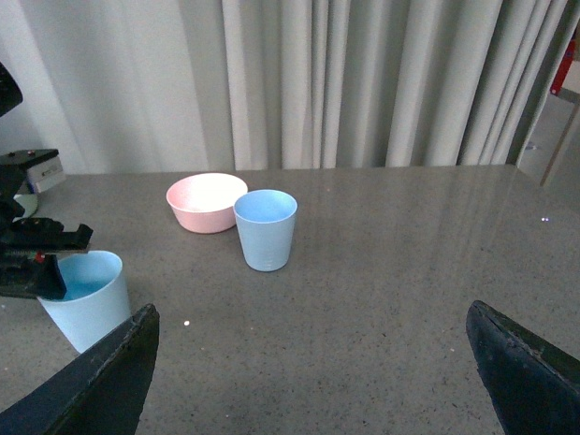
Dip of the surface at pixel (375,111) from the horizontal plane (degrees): 87 degrees
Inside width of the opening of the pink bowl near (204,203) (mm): 111 mm
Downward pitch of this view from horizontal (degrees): 32 degrees
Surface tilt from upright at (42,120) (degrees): 5 degrees
